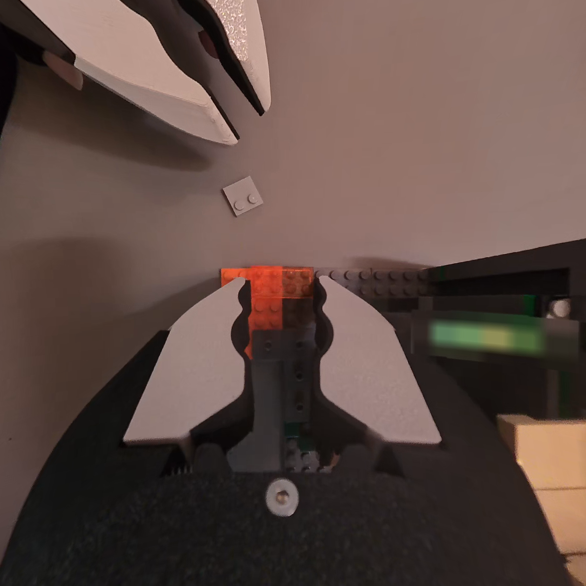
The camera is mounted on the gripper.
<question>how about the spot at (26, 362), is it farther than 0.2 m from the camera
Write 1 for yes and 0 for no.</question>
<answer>0</answer>
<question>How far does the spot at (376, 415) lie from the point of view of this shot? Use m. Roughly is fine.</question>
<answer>Approximately 0.07 m.</answer>
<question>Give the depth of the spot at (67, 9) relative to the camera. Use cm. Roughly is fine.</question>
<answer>Approximately 8 cm.</answer>
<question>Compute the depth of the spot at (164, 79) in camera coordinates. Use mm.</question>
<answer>Approximately 95 mm.</answer>
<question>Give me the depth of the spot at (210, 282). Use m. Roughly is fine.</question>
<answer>Approximately 0.15 m.</answer>
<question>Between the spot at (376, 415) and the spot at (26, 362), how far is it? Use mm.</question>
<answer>Approximately 172 mm.</answer>
